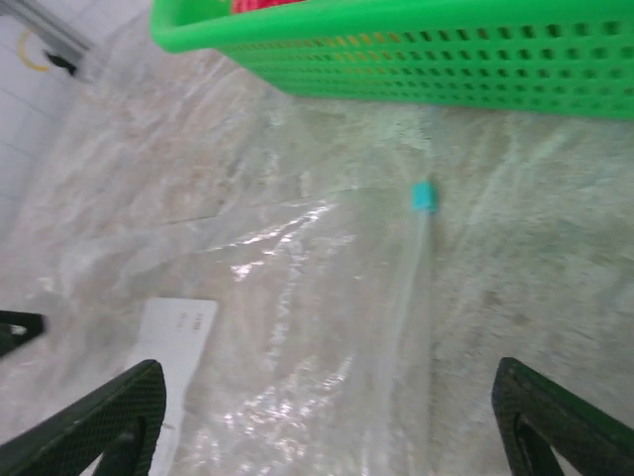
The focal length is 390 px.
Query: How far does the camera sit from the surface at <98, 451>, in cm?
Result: Roughly 6.9 centimetres.
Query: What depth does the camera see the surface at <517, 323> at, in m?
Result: The camera is 0.153 metres from the surface at <517, 323>.
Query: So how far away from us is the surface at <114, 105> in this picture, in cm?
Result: The depth is 52.0 centimetres.
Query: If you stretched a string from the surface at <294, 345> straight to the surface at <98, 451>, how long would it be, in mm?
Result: About 143 millimetres apart.
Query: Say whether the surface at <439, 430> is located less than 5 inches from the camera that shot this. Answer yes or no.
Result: no
